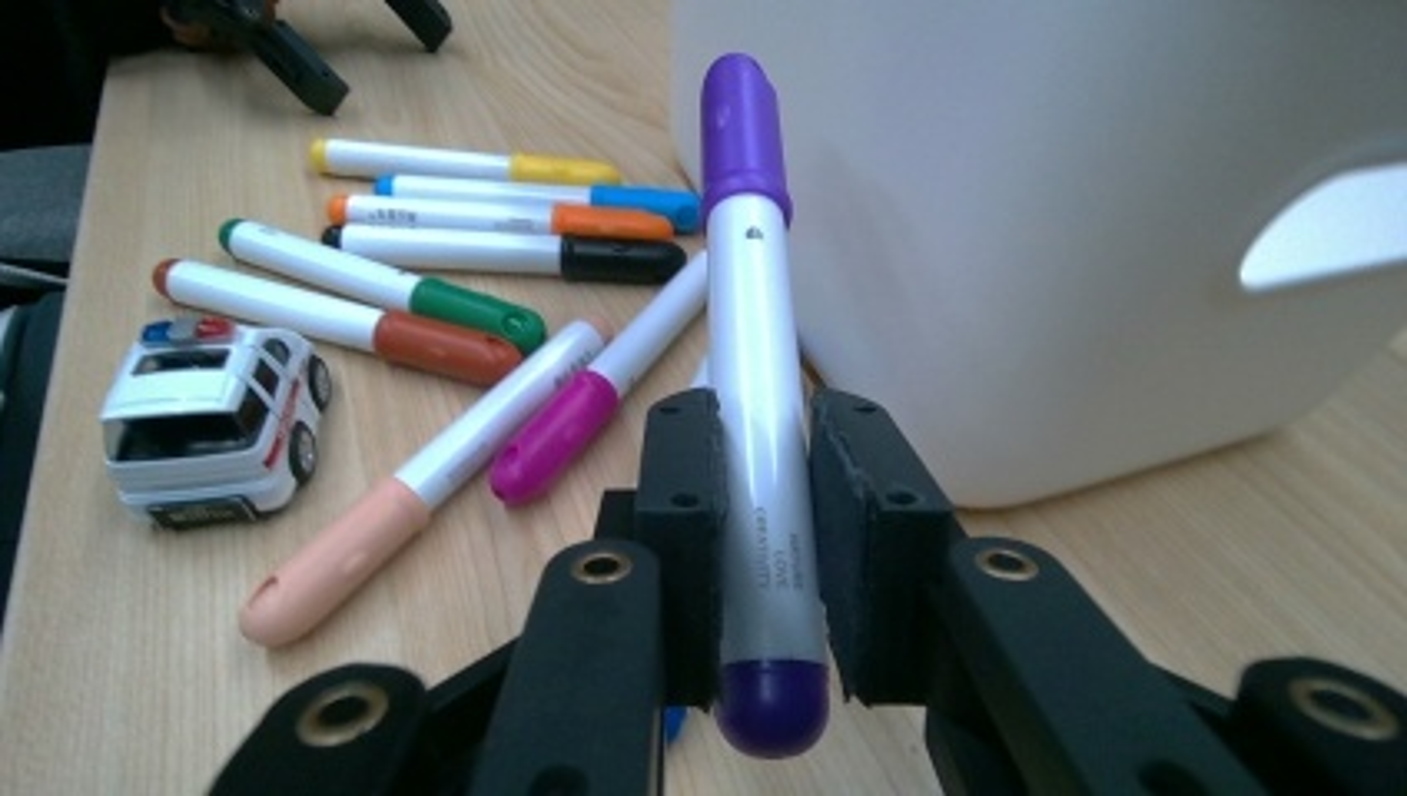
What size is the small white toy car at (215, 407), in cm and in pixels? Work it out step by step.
Actual span ≈ 5.3 cm
Endpoints: (194, 525), (231, 323)
Span in the image = sqrt((231 - 194)^2 + (525 - 323)^2) = 205 px
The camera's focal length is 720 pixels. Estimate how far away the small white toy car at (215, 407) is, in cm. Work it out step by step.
Distance = focal length * actual span / span in the image = 720 * 5.3 / 205 = 18.6 cm
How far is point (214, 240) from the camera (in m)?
0.278
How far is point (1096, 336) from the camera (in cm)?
15.4
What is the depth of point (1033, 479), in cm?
19.4
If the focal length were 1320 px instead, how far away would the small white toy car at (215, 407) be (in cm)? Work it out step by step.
Distance = focal length * actual span / span in the image = 1320 * 5.3 / 205 = 34.1 cm
